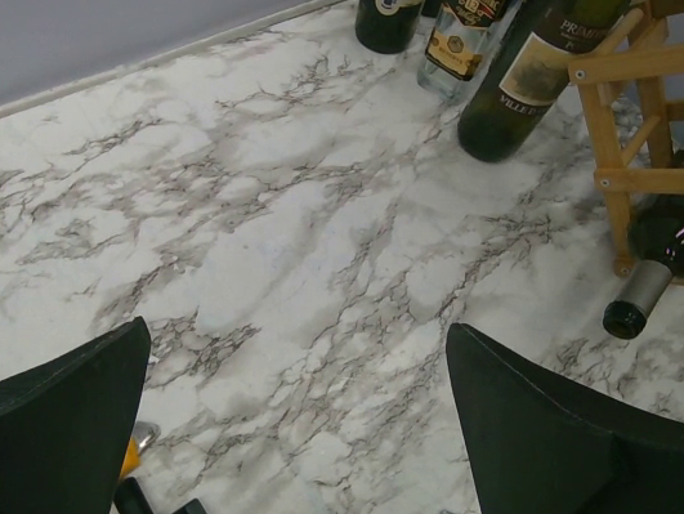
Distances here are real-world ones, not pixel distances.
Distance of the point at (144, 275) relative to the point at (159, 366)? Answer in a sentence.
The real-world distance between the point at (159, 366) and the point at (144, 275) is approximately 8.6 cm.

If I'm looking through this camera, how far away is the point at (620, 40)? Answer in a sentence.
The point at (620, 40) sits 44.6 cm from the camera.

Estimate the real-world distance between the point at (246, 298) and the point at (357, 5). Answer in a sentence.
The point at (357, 5) lies at a distance from the point at (246, 298) of about 43.0 cm.

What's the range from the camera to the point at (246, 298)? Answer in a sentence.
The range from the camera to the point at (246, 298) is 44.8 cm.

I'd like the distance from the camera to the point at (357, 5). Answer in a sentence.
Judging by eye, the point at (357, 5) is 65.8 cm from the camera.

